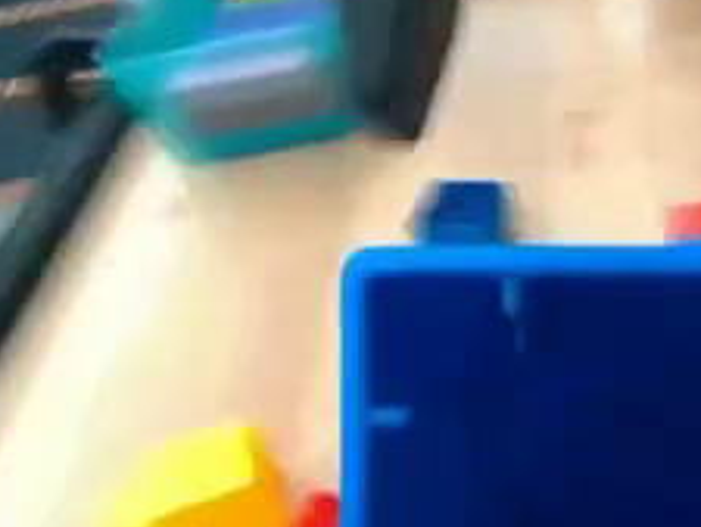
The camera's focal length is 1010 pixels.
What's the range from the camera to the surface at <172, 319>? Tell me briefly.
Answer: 466 millimeters, roughly.
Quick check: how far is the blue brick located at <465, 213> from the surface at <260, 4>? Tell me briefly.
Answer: About 252 millimeters apart.
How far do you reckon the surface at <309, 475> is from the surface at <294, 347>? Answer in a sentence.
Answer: They're about 71 millimeters apart.
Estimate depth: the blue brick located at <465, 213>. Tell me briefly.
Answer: Around 419 millimeters.
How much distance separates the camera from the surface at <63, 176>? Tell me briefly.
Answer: Estimated at 569 millimeters.
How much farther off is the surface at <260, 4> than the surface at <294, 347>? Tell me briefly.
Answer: Roughly 190 millimeters.
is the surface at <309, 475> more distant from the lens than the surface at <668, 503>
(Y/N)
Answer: Y.
